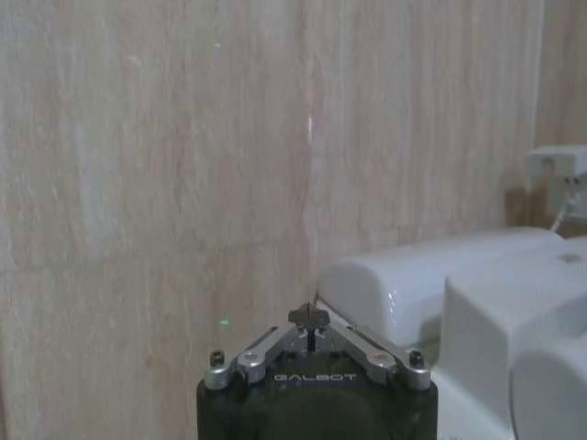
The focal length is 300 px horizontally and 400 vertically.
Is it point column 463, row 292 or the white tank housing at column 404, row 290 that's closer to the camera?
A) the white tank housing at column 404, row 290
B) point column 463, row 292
B)
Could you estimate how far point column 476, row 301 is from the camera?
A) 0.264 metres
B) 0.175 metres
A)
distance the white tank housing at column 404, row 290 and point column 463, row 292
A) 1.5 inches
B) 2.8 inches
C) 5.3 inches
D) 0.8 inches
B)
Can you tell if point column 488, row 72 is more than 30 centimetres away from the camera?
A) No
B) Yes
B)
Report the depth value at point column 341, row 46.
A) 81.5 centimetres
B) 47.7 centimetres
B)
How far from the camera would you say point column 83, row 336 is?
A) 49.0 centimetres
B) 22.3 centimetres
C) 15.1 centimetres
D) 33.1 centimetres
D)
